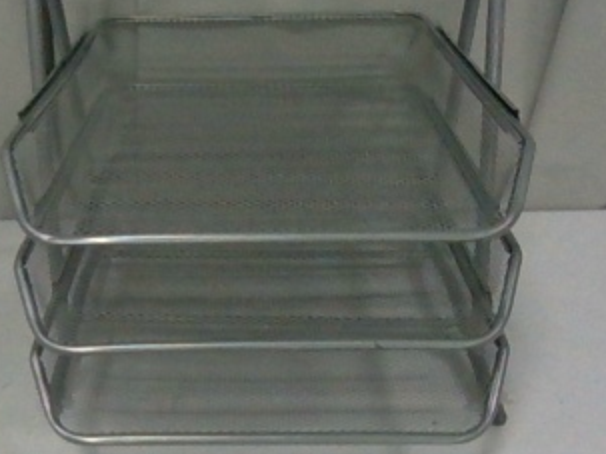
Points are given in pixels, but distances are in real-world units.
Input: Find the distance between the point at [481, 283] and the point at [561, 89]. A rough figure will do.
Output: It's about 31 centimeters.
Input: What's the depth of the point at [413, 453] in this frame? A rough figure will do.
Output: The depth is 48 centimeters.
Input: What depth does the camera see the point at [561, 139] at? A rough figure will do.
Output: Approximately 73 centimeters.
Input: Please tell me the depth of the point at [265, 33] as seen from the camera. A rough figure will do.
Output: The depth is 67 centimeters.
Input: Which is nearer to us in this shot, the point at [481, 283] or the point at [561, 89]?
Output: The point at [481, 283] is closest.
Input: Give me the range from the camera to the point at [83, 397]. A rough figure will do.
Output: The depth is 50 centimeters.
